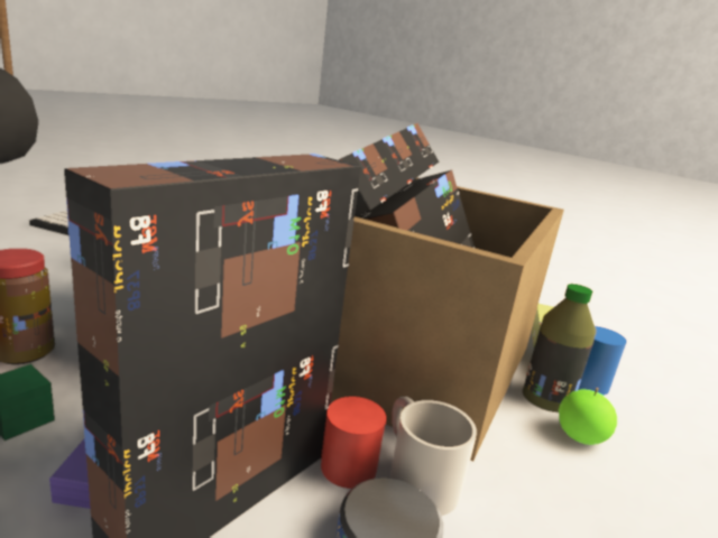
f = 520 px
The real-world distance between the box at pixel <204, 332> and the mug at pixel <429, 460> is approximately 22.7 centimetres.
The cylinder at pixel <603, 361> sits 67.6 centimetres from the camera.
The camera is separated from the bottle at pixel <561, 350> by 61.6 centimetres.
The distance between the lens and the box at pixel <204, 332> is 34.3 centimetres.
The distance separating pixel <321, 410> and the cylinder at pixel <603, 361> is roughly 39.9 centimetres.
Measured from the camera, the mug at pixel <429, 460> is 44.5 centimetres away.
The vector from the bottle at pixel <561, 350> to pixel <246, 457> has a length of 38.8 centimetres.
